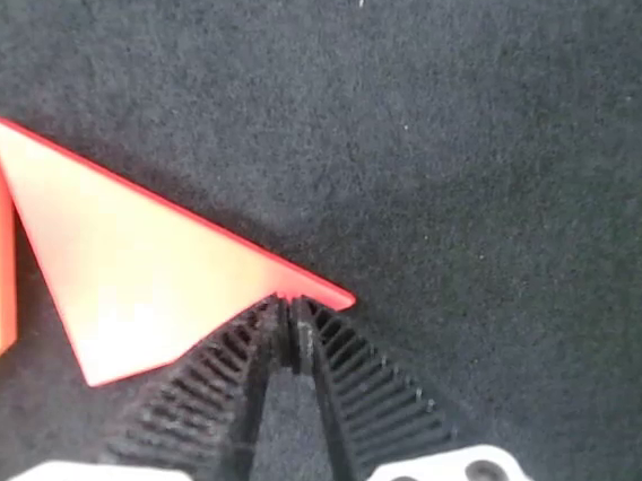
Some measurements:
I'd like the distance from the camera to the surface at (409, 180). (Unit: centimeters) 12.8
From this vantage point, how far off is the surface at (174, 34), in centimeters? 12.4
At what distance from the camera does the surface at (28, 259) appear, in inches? 5.2
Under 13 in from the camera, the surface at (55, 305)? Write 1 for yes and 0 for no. 1
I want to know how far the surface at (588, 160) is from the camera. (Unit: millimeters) 127
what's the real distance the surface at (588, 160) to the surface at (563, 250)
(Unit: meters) 0.023
